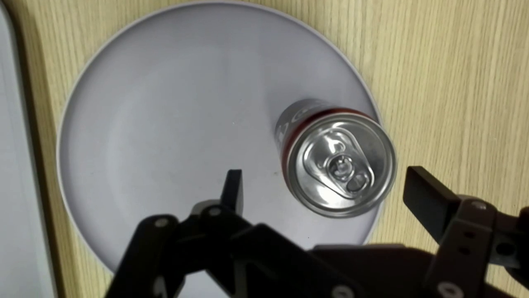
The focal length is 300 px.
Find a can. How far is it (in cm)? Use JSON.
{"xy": [335, 146], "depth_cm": 14.6}
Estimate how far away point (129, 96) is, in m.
0.243
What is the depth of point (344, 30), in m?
0.234
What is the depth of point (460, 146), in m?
0.252
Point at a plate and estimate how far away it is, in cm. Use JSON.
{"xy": [186, 88], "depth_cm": 24.2}
